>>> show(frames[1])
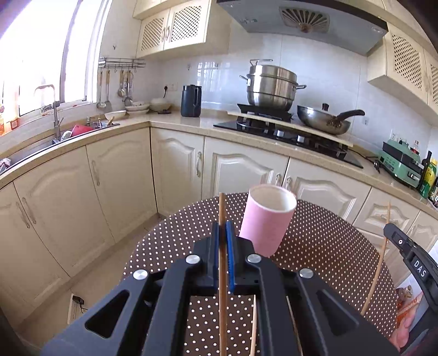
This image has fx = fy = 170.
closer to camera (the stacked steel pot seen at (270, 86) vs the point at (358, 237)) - the point at (358, 237)
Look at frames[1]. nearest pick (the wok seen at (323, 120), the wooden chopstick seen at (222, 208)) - the wooden chopstick
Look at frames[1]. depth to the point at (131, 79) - 44.6 inches
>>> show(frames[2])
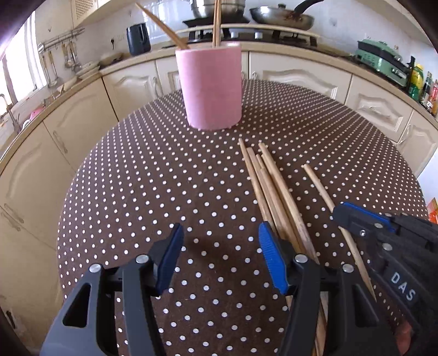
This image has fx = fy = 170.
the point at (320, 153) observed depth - 7.0 inches
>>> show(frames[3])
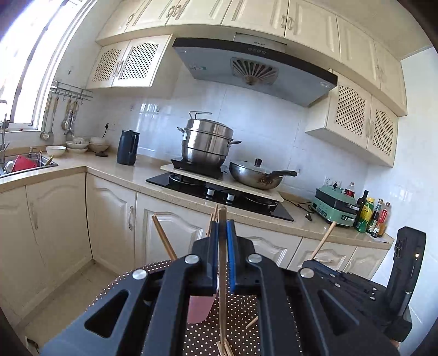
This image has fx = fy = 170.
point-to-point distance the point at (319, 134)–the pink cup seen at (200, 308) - 47.0 inches
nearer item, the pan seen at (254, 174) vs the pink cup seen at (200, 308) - the pink cup
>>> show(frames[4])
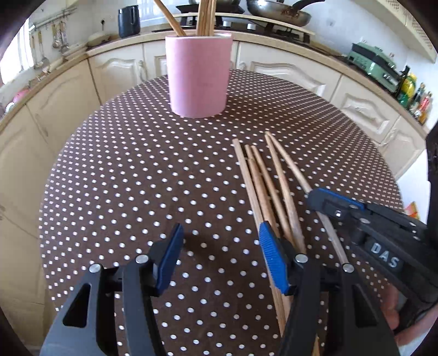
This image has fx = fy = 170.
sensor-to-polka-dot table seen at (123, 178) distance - 5.9 inches
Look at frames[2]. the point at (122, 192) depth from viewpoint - 6.3 inches
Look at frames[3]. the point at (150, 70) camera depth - 33.9 inches
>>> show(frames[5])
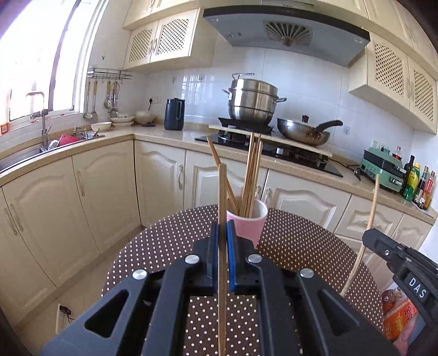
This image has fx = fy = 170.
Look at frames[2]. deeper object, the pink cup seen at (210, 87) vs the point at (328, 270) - the pink cup seen at (210, 87)
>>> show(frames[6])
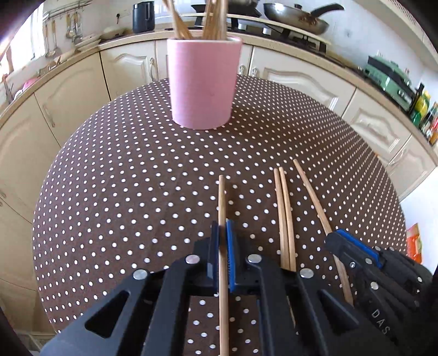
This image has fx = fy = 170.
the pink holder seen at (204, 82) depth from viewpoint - 5.2 inches
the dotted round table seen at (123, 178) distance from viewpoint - 5.7 inches
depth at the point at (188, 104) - 6.0 inches
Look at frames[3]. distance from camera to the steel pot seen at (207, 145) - 33.9 inches
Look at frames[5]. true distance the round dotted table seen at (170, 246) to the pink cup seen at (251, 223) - 6.7 inches
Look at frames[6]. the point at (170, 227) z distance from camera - 4.9 inches
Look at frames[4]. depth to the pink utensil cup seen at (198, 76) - 6.4 inches
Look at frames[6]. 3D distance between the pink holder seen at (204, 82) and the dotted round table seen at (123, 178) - 4.7 inches
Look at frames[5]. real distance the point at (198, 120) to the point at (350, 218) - 51.1 inches
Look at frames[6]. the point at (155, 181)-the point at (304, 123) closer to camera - the point at (155, 181)
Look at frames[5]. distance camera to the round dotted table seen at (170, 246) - 12.2 inches
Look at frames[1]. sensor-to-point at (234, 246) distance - 3.5 inches
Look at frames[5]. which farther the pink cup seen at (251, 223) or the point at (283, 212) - the point at (283, 212)
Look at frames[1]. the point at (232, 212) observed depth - 15.4 inches
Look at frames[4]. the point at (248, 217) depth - 5.4 inches
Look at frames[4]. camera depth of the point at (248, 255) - 4.7 inches
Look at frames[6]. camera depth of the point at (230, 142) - 7.3 inches
